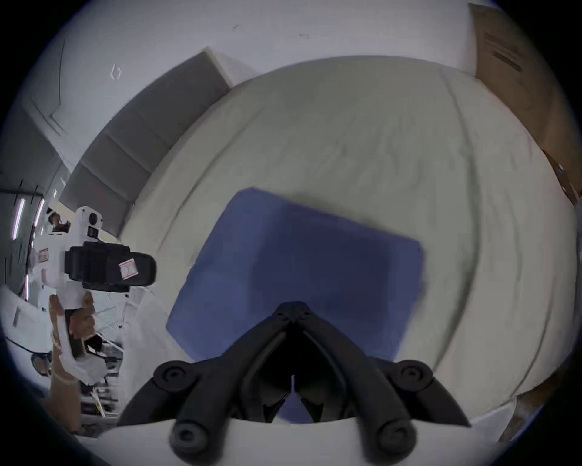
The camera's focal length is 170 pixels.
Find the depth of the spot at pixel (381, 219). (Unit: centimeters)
17.6 centimetres
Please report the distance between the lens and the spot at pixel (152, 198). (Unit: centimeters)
43.8 centimetres
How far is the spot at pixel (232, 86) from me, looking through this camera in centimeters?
82.7 centimetres
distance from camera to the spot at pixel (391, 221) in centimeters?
17.1 centimetres
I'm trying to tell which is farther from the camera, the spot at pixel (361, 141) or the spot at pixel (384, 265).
The spot at pixel (361, 141)
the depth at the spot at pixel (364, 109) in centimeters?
26.7 centimetres
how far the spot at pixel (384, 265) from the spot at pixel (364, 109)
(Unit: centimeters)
30.8 centimetres
